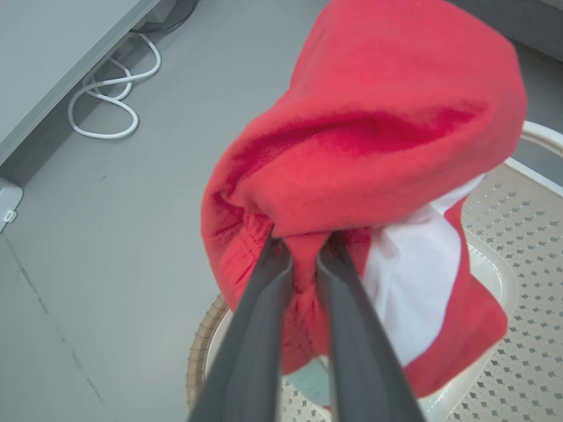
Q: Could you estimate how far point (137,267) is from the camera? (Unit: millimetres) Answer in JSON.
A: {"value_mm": 408}
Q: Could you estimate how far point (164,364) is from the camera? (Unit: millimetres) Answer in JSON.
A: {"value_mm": 362}
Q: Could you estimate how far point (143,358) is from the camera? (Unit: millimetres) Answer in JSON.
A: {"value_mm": 371}
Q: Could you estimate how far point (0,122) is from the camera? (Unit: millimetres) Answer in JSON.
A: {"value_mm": 416}
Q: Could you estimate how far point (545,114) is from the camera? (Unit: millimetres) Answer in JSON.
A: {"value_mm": 316}
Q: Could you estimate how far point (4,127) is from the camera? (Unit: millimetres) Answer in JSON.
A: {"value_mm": 423}
